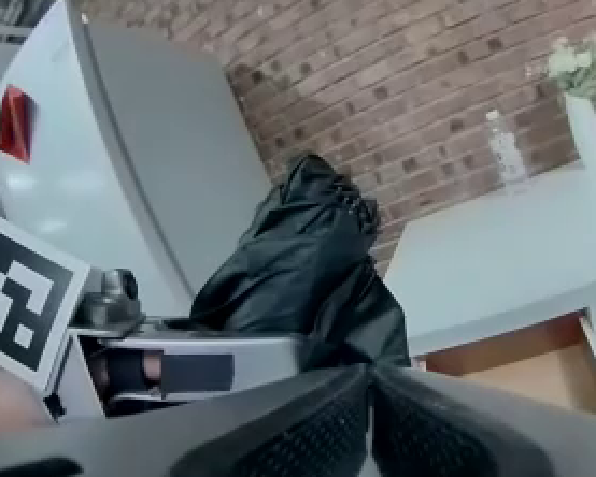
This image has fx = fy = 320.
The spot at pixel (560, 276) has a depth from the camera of 34 centimeters.
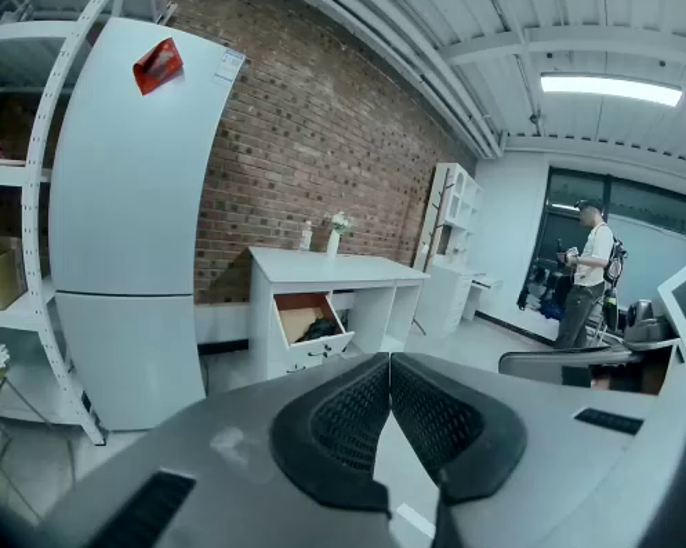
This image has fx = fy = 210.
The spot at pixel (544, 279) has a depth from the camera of 219 centimeters.
